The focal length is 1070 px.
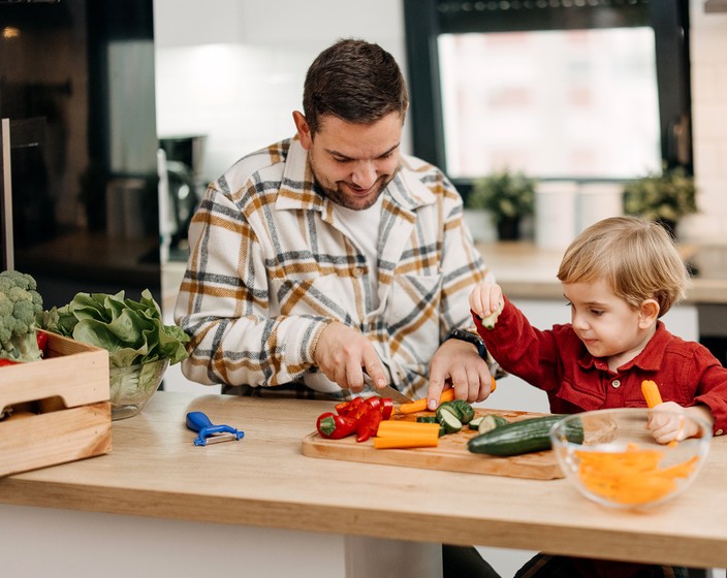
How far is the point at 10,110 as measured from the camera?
7.50 feet

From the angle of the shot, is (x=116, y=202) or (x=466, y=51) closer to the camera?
(x=116, y=202)

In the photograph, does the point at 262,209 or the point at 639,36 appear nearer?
the point at 262,209

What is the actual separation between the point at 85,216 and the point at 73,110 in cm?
25

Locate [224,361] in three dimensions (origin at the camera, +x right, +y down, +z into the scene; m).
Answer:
(-0.29, 0.15, 2.23)

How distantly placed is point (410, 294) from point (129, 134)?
818mm

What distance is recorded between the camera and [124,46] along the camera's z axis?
2.59 m

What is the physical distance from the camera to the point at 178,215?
4.07 meters

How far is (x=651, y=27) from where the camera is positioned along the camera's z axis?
406 cm

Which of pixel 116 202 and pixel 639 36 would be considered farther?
pixel 639 36

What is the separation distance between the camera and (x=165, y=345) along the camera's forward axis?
2086 millimetres

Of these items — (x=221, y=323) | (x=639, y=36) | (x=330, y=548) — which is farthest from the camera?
(x=639, y=36)

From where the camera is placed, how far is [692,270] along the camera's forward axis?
3.64 m

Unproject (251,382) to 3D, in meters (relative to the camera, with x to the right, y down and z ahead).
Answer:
(-0.23, 0.20, 2.24)

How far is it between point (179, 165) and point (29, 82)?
1.74 m

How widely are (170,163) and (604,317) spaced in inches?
97.4

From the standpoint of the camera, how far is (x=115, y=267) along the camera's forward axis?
2674 millimetres

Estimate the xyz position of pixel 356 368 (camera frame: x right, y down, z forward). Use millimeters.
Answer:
(-13, 151, 2021)

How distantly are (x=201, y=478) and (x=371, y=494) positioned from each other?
11.5 inches

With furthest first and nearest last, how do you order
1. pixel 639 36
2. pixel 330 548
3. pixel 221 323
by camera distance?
pixel 639 36, pixel 221 323, pixel 330 548

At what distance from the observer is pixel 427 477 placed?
1.71 m

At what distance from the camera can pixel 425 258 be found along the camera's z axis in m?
2.47

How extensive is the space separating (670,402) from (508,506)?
463 millimetres
